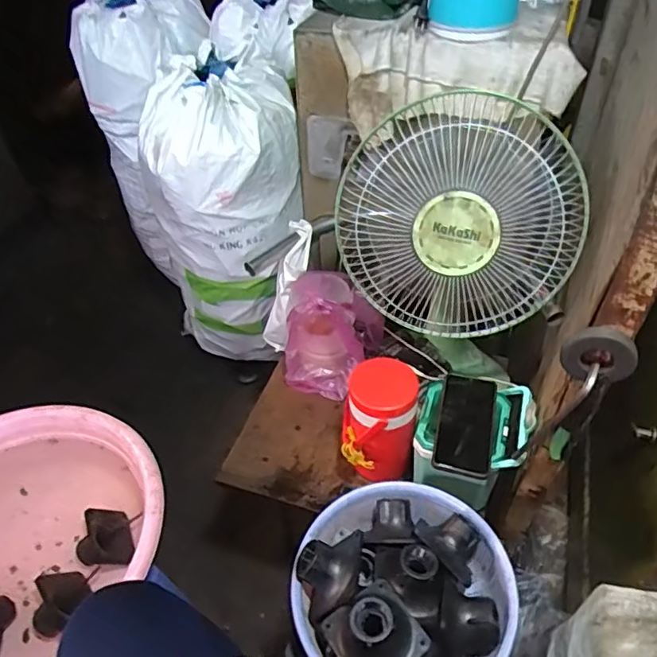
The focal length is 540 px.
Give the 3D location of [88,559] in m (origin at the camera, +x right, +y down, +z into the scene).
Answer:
(-0.368, 0.354, 0.822)

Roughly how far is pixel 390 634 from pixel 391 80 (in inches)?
36.56

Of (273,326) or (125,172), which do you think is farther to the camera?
(125,172)

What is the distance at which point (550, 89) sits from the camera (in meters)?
0.962

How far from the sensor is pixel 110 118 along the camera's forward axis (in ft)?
4.897

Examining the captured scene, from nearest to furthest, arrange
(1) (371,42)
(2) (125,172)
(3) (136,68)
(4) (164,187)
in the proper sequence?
(1) (371,42) → (4) (164,187) → (3) (136,68) → (2) (125,172)

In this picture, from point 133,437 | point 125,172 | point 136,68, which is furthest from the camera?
point 125,172

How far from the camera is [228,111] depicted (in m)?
1.094

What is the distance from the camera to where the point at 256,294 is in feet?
4.437

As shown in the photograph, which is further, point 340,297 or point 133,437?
point 340,297

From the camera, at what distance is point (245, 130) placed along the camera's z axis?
43.29 inches

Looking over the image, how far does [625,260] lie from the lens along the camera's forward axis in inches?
19.00

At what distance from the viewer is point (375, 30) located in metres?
1.010

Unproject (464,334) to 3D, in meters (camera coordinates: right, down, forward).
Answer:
(0.213, 0.009, 0.837)

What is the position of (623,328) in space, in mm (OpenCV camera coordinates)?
(289, 0, 524)

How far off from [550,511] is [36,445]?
3.637ft

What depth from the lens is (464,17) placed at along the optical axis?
0.961 metres

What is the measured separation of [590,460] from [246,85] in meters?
1.103

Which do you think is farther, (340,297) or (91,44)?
(91,44)

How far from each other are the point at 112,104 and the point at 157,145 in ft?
1.525

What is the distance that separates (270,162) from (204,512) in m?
0.900

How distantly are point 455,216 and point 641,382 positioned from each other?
0.592m

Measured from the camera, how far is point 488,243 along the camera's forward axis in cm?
72.2
